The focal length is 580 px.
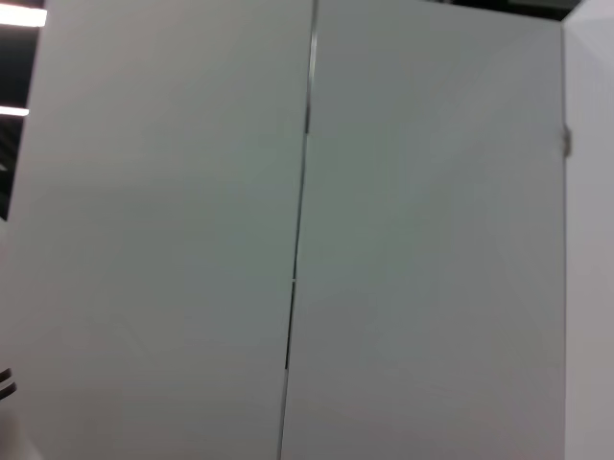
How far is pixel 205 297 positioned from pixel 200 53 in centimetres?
36.7

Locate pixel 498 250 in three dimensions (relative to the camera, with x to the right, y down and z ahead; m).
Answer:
(0.275, 0.028, 0.868)

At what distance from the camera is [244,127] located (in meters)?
0.86

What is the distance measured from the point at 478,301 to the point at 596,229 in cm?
19.1

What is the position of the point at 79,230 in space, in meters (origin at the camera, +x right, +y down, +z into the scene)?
(-0.319, -0.002, 0.797)

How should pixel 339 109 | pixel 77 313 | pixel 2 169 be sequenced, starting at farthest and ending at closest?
pixel 2 169, pixel 339 109, pixel 77 313

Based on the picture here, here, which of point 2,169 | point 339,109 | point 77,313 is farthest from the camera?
point 2,169

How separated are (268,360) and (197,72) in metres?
0.43

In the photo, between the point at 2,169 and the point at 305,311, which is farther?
the point at 2,169

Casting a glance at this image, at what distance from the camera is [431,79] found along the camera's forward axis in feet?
3.00

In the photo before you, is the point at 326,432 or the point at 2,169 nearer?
the point at 326,432

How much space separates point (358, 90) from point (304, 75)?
0.09 m

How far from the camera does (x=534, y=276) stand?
86.7cm

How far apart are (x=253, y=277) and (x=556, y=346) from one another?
1.471ft

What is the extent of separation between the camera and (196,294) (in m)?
0.80

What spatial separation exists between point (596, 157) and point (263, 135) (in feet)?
1.58

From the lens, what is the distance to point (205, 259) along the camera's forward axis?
809 millimetres

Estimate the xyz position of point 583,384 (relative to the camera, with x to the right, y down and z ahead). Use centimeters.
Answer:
(37.1, 21.1, 80.6)

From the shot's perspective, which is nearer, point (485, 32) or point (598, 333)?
point (598, 333)

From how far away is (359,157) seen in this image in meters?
0.87

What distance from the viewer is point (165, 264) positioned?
0.80 m

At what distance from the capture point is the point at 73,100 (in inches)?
32.90

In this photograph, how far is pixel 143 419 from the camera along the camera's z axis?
755 millimetres
